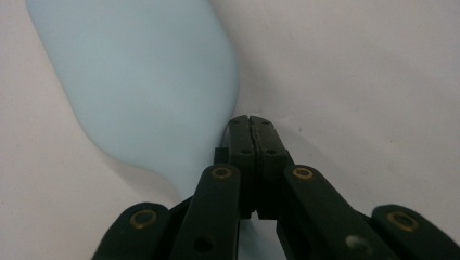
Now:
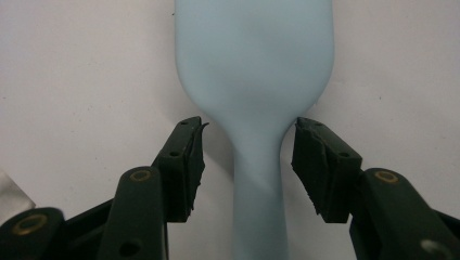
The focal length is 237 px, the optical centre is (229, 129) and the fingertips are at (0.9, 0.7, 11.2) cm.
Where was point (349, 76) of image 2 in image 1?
[268, 106]
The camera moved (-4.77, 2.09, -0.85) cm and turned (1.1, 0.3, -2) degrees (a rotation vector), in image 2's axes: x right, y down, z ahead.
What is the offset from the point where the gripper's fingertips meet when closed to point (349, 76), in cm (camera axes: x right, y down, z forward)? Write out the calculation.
Match in image 1: (268, 106)
Lens distortion: small
Corrected for the turn = (268, 106) rotated by (-1.1, -0.3, 2) degrees = (267, 112)
Disparity in x = 267 − 349 = -82 px
Pixels from centre = 267 − 229 = 38 px
Depth = (focal length × move right − pixels from centre × move ahead) / disparity = (237 × (-4.77) − 38 × (-0.85)) / (-82) = (-1130.49 − (-32.3)) / (-82) = -1098.19 / (-82) = 13.4 cm
Right of the camera ≈ 6.9 cm
Down from the camera ≈ -3.1 cm
From the fingertips = (right, down, depth) − fingertips = (6.9, -3.1, 13.4) − (0.9, 0.7, 11.2) = (6.0, -3.8, 2.2) cm
Between the fingers? no
